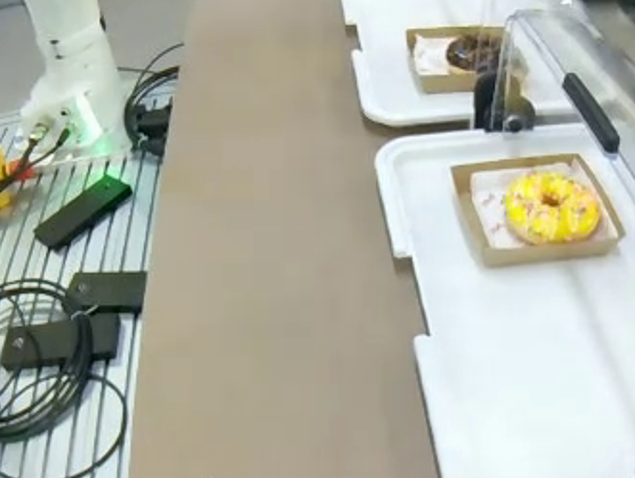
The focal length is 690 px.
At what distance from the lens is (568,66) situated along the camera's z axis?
53.3 cm

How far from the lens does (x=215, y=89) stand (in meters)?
0.933

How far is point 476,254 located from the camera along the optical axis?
642 mm

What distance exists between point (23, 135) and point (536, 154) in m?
0.835

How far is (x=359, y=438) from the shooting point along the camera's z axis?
1.698 ft

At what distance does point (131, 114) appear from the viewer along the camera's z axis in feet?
3.708

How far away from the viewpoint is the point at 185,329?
0.621 meters

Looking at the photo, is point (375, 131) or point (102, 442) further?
point (375, 131)

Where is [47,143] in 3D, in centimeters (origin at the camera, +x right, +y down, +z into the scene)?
(-44.6, -16.4, 108.2)

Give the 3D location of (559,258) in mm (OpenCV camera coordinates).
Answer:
(227, 16, 626)

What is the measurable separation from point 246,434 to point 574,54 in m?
0.416

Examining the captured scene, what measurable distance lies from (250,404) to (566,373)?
26.1cm

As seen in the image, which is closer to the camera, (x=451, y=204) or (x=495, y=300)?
(x=495, y=300)

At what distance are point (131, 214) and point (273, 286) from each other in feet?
1.415

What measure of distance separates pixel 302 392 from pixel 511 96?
0.395 metres

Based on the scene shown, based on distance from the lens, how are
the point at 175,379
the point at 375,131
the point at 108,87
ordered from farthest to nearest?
1. the point at 108,87
2. the point at 375,131
3. the point at 175,379

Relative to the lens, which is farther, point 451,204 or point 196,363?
point 451,204

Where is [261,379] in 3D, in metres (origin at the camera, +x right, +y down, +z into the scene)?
(-0.047, 0.116, 0.571)

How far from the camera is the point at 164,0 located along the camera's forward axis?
335.8 centimetres

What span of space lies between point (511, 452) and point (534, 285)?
0.578 ft

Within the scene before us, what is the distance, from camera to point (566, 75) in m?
0.501

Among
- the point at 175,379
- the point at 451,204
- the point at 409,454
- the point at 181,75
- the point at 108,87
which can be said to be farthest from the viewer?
the point at 108,87

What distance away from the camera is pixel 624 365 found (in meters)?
0.530
